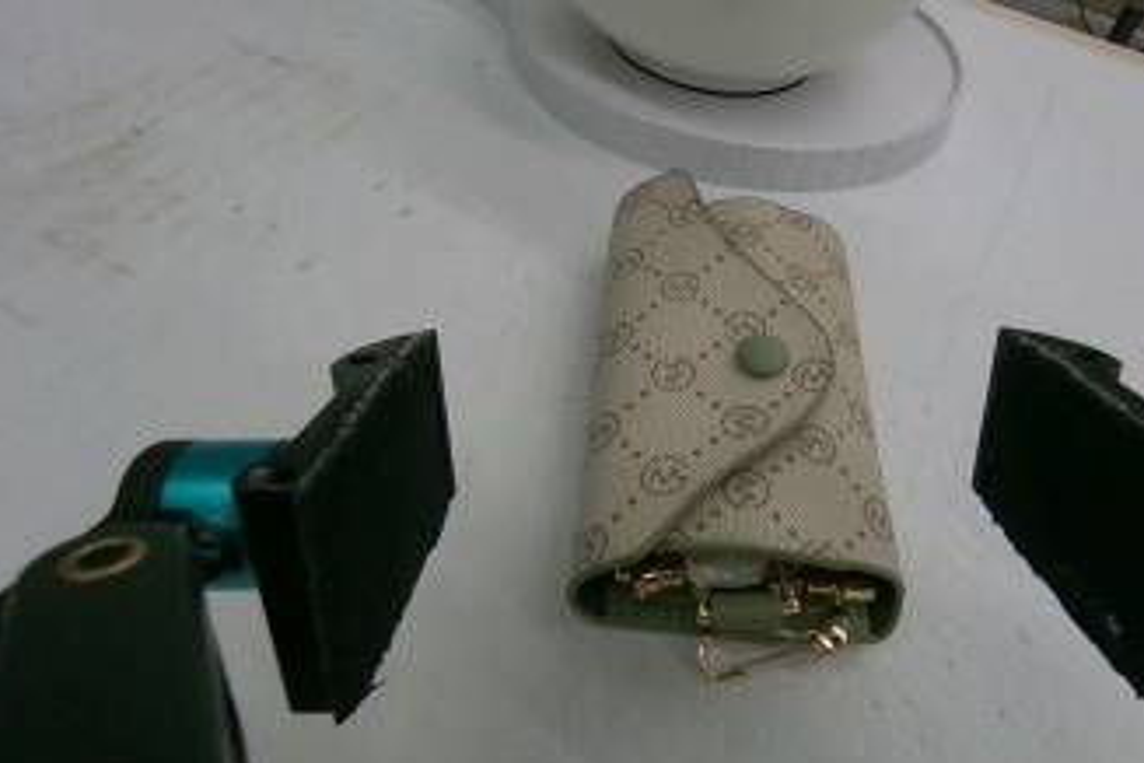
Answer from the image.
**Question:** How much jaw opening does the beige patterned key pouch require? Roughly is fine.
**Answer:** 6 centimetres

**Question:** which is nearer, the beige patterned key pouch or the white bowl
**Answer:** the beige patterned key pouch

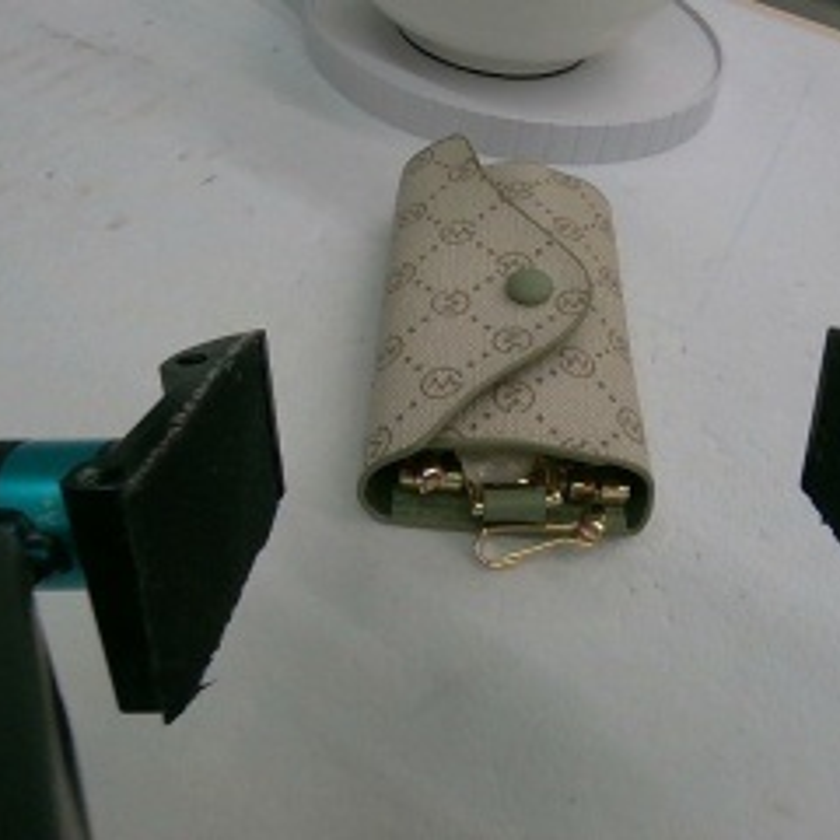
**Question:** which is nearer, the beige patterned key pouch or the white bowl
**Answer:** the beige patterned key pouch

